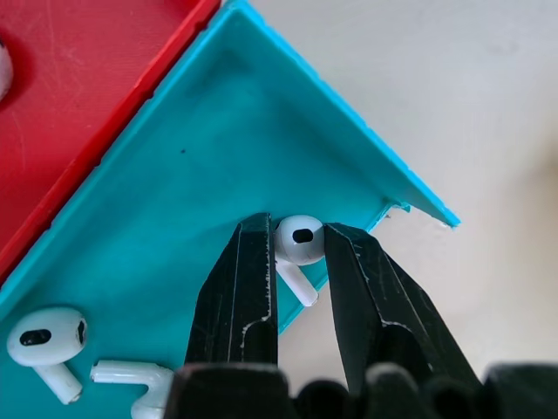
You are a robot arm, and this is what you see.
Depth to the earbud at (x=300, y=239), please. 9.9cm.
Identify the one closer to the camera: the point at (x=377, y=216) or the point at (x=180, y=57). The point at (x=180, y=57).
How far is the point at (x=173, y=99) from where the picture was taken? 8.3cm.
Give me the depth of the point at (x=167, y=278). 11.2cm.
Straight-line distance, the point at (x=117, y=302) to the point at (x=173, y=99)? 6.8cm.
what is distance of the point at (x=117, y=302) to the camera 11.1cm.
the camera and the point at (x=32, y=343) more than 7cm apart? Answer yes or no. Yes.
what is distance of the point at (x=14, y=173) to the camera 9.9cm.
